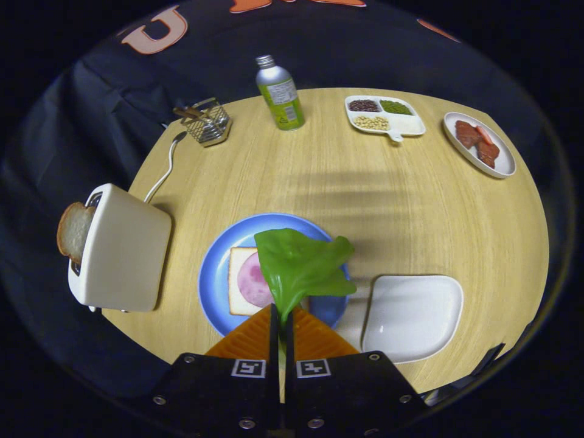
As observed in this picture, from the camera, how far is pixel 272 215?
0.265 meters

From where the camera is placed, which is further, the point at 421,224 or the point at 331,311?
the point at 421,224

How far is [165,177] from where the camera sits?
16.70 inches

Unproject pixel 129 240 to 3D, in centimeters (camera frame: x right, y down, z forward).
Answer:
(-25.5, 3.6, 23.5)

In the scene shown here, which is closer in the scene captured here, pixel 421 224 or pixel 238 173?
pixel 421 224

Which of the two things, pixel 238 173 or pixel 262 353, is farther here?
pixel 238 173

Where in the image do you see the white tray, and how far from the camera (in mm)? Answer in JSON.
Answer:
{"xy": [414, 316], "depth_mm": 191}

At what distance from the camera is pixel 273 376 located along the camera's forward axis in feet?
0.190

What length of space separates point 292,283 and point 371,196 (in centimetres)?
20.9

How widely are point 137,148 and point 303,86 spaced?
79.5cm

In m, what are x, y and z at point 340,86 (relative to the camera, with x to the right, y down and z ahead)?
(0.148, -0.446, 0.448)

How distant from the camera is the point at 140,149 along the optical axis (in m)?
0.704

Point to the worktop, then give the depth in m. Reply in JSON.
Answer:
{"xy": [314, 182], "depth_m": 0.316}

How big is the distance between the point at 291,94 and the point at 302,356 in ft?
1.295

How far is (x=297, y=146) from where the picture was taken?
0.358 meters

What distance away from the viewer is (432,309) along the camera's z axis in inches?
7.34

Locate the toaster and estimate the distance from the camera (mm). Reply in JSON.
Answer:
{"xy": [122, 249], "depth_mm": 221}

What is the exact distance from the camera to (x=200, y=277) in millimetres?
255

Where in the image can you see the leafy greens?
[302, 267]

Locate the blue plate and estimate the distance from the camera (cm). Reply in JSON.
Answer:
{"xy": [212, 274], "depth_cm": 26.7}

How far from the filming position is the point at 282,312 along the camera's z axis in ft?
0.404

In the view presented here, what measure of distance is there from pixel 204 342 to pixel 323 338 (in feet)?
0.881
